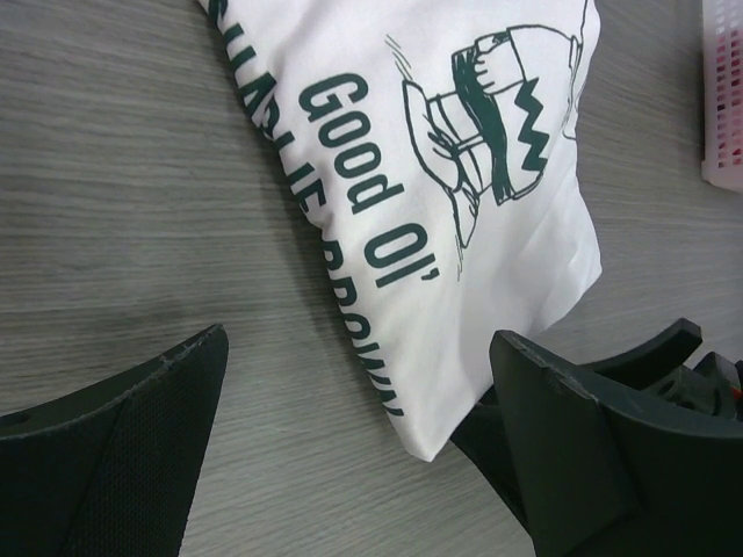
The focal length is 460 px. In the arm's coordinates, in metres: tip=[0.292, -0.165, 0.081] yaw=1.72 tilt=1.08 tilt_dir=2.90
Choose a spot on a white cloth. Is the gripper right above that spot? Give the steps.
White cloth: pixel (419, 116)
Where the gripper would land: (274, 330)
Gap right in the image ~ 0.046 m
Gap up in the image ~ 0.094 m
Image right, in the arm's axes = (cos(yaw), sin(yaw)) = (cos(1.72), sin(1.72)) = (-0.149, 0.989)
Image up, in the arm's axes = (-sin(yaw), cos(yaw)) = (-0.989, -0.149)
Move = gap right * image right + gap up * image up = 0.046 * (-0.149, 0.989) + 0.094 * (-0.989, -0.149) = (-0.100, 0.031) m
New position = tip + move = (0.292, -0.165) + (-0.100, 0.031) = (0.192, -0.134) m
Distance to move = sqrt((-0.100)**2 + 0.031**2) = 0.105 m
Lined up (within 0.02 m)? 0.105 >= 0.02, so no
